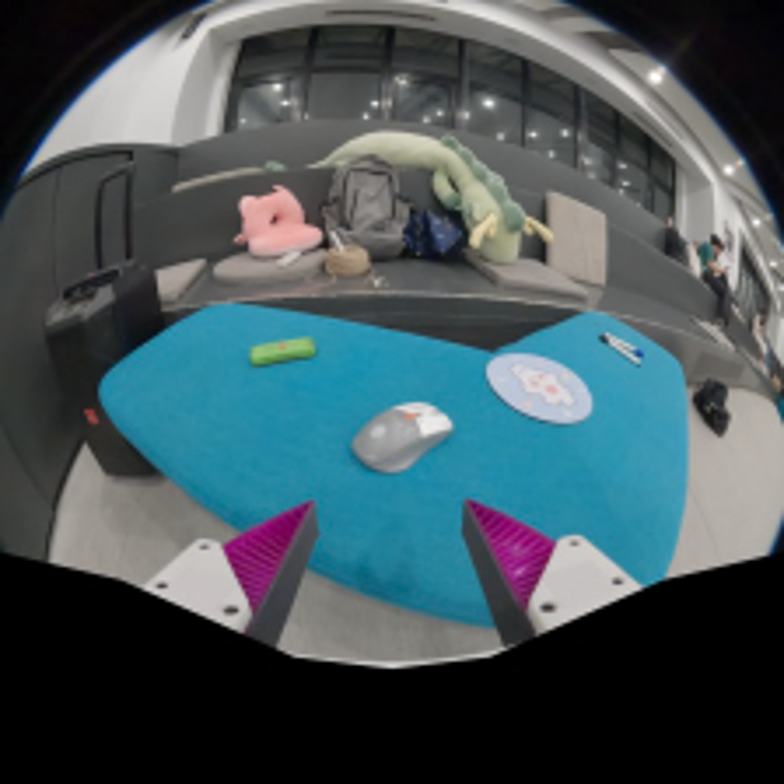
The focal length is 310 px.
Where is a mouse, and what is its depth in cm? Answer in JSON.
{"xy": [404, 435], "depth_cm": 33.1}
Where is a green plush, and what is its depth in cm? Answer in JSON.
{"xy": [439, 176], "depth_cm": 106.5}
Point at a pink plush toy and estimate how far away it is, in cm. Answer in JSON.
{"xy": [271, 225], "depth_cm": 101.9}
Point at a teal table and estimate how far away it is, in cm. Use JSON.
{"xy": [211, 421], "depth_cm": 36.6}
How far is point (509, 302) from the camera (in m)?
0.88
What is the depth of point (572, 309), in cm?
92.4
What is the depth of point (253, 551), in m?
0.10
